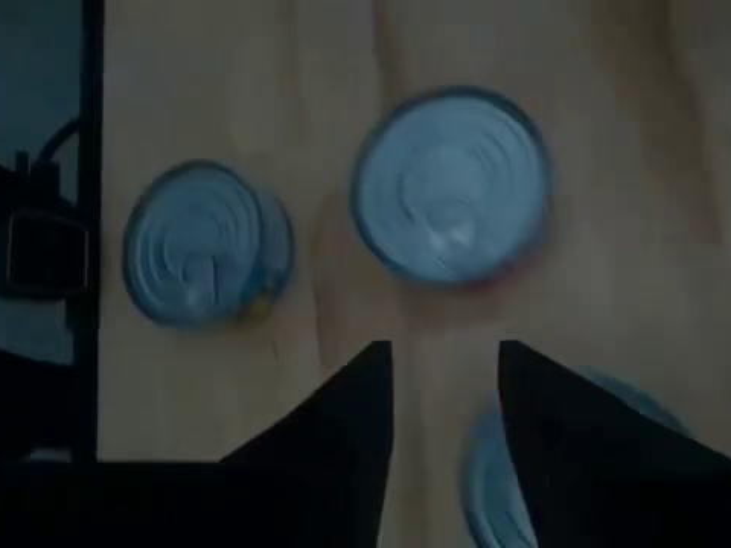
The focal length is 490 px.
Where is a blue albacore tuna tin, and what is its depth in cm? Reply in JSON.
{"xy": [207, 256], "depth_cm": 24.2}
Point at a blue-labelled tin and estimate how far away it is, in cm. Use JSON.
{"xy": [498, 522], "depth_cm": 17.9}
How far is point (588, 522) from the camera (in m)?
0.066
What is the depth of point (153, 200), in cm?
25.9
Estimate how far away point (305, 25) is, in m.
0.285
